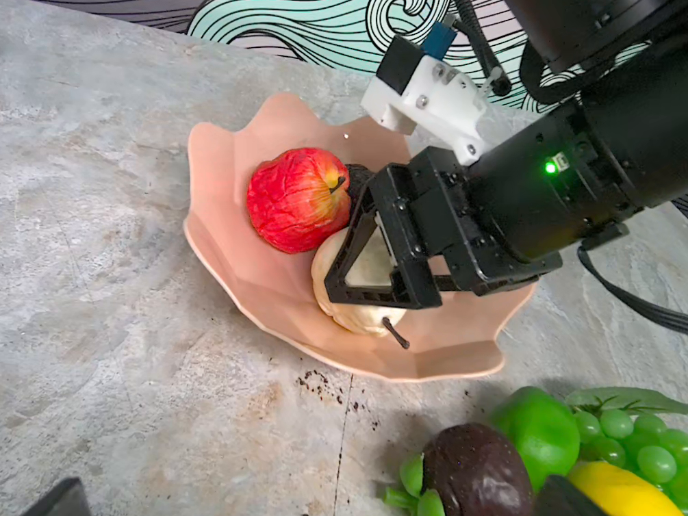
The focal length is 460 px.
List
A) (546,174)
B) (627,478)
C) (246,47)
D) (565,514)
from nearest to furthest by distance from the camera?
(565,514) → (546,174) → (627,478) → (246,47)

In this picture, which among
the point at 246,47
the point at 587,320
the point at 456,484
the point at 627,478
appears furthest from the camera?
the point at 246,47

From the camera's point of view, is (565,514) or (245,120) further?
(245,120)

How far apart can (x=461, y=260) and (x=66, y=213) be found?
263 mm

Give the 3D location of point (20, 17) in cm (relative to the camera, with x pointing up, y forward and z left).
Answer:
(22.3, 42.2, 32.1)

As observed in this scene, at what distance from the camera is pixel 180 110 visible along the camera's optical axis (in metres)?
0.424

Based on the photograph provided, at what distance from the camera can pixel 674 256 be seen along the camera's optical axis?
60.7cm

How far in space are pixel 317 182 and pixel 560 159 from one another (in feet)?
0.490

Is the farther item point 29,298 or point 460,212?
point 29,298

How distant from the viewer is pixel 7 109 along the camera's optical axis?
0.342m

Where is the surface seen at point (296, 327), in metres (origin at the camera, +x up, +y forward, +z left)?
(-0.040, 0.289, 0.031)

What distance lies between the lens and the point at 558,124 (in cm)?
19.9

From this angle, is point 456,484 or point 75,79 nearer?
point 456,484

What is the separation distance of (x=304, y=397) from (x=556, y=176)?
18.4 centimetres

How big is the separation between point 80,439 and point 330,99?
16.87 inches

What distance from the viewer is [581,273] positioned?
502 millimetres

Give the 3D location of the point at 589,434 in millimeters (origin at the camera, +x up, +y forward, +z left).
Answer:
(-107, 322, -160)

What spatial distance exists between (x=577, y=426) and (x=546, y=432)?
0.092 feet

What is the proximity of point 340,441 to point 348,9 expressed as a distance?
512 mm

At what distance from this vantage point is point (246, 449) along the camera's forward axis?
25.6 cm

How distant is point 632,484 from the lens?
27.5cm

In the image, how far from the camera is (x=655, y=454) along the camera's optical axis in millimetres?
293

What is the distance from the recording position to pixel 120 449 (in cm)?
23.1
